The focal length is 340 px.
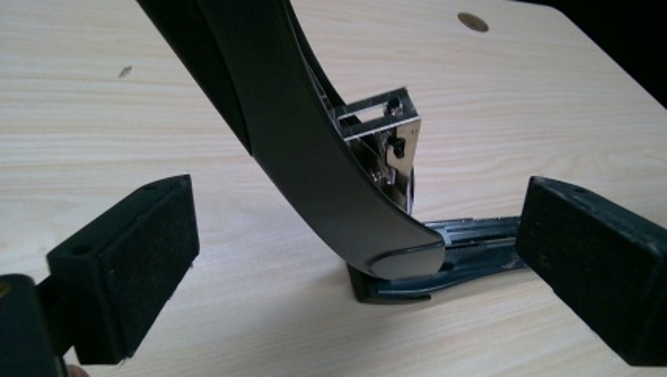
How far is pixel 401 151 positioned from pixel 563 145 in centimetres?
35.6

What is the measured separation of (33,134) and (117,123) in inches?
1.88

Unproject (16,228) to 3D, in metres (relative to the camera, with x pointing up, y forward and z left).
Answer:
(-0.022, 0.186, 0.174)

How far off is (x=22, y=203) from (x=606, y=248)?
0.266 metres

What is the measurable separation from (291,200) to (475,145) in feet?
0.922

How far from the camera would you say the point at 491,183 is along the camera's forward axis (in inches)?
12.18

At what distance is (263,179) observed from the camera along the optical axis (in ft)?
0.805

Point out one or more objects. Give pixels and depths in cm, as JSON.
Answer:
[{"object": "shiny metal magazine", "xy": [386, 137], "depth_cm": 10.8}]

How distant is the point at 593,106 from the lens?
44.7 centimetres

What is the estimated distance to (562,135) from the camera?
38.6 centimetres

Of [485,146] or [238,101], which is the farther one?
[485,146]

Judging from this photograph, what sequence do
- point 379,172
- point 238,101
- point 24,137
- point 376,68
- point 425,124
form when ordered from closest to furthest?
point 238,101
point 379,172
point 24,137
point 425,124
point 376,68

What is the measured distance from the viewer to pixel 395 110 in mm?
101

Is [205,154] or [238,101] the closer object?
[238,101]

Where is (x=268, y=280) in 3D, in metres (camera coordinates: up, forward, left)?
(-0.056, 0.206, 0.038)

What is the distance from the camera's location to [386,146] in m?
0.111

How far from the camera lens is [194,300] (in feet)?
0.617

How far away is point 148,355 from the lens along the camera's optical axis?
0.168 metres
